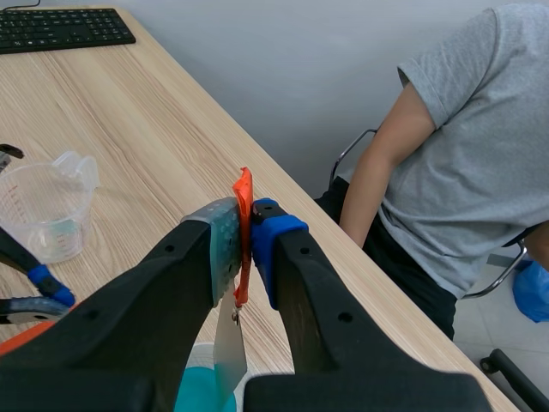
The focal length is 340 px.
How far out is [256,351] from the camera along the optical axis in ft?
1.29

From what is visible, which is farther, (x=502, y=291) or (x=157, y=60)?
(x=502, y=291)

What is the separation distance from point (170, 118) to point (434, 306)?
0.67 metres

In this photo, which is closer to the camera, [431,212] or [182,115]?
[182,115]

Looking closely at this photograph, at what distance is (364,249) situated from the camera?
767 mm

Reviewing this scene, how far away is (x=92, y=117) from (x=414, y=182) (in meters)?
0.63

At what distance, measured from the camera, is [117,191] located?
47.5 cm

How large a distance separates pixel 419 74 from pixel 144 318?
2.328 ft

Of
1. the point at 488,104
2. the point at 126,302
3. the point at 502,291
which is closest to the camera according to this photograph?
the point at 126,302

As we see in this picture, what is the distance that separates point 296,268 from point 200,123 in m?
0.57

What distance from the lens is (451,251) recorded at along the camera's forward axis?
719mm

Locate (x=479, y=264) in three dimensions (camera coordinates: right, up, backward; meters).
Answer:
(0.466, -0.141, -0.774)

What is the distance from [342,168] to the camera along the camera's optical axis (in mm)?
982

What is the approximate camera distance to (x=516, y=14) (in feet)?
1.87

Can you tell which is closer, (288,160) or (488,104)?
(488,104)

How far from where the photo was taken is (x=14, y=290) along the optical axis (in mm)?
361

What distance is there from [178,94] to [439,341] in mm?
608

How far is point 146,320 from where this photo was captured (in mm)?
71

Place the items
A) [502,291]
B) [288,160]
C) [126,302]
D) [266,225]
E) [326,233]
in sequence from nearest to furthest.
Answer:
[126,302], [266,225], [326,233], [288,160], [502,291]

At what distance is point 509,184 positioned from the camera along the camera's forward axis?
65.7 cm

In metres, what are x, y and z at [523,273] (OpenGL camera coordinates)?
(1.122, -0.319, -1.524)

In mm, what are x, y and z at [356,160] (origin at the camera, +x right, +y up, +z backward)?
(224, 129, -984)

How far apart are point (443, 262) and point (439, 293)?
0.07 m
